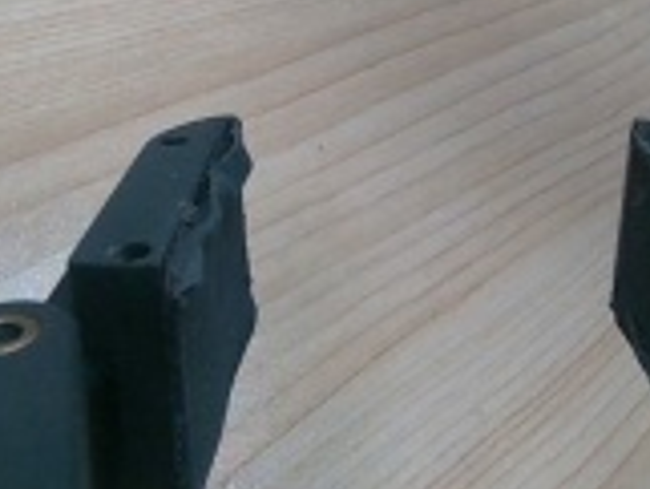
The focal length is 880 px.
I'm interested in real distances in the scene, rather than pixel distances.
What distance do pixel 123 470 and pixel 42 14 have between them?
14.8cm

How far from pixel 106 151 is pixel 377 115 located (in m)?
0.070

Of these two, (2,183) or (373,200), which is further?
(373,200)

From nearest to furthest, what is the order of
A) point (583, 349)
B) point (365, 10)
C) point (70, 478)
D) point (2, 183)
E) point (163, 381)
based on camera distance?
point (70, 478)
point (163, 381)
point (2, 183)
point (583, 349)
point (365, 10)

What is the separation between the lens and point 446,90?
23.8 cm

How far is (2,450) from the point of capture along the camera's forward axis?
0.209 ft

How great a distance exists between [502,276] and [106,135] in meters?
0.096

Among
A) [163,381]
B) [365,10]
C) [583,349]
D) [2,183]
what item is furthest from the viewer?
[365,10]

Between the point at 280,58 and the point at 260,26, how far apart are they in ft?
0.039

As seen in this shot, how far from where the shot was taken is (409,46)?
243mm

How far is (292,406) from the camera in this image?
17.1cm

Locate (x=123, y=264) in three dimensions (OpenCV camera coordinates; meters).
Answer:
(-0.017, 0.002, 0.078)

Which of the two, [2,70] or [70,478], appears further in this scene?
[2,70]

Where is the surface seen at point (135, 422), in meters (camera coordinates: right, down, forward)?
(-0.017, 0.016, 0.083)

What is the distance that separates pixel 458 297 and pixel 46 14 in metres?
0.115

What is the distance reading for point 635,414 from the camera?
197 millimetres

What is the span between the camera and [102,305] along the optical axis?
7.9 centimetres

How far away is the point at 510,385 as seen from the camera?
0.190 metres

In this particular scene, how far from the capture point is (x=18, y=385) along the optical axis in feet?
0.232

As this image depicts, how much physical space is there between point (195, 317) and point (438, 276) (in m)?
0.121

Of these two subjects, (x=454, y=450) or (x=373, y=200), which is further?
(x=373, y=200)

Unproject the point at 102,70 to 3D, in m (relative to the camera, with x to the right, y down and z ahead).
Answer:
(-0.050, -0.040, 0.201)

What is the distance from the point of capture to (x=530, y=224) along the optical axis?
0.220 meters
